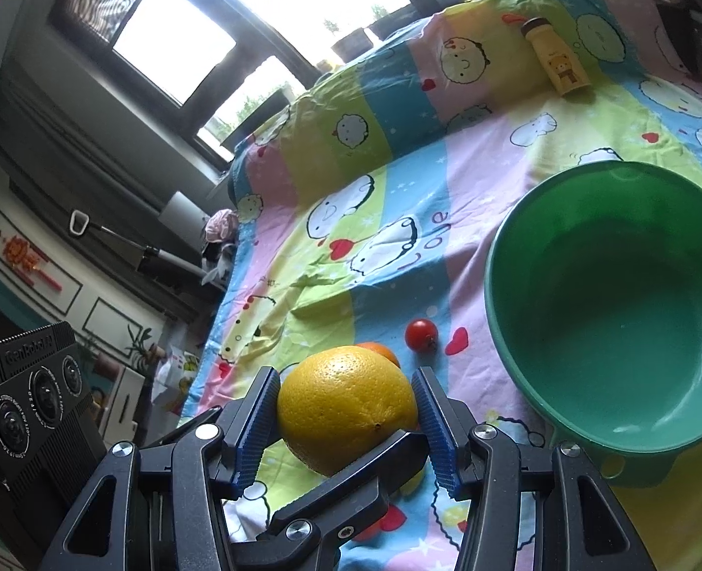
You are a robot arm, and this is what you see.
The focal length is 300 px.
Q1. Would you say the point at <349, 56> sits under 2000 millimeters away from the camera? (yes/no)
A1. Yes.

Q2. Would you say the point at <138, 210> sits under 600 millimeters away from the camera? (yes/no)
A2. No.

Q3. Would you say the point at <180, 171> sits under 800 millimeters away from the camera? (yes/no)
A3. No.

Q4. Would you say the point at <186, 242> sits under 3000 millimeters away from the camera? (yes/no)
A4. Yes.

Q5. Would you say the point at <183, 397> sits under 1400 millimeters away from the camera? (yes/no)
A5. Yes.

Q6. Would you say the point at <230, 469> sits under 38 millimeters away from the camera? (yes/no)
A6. No.

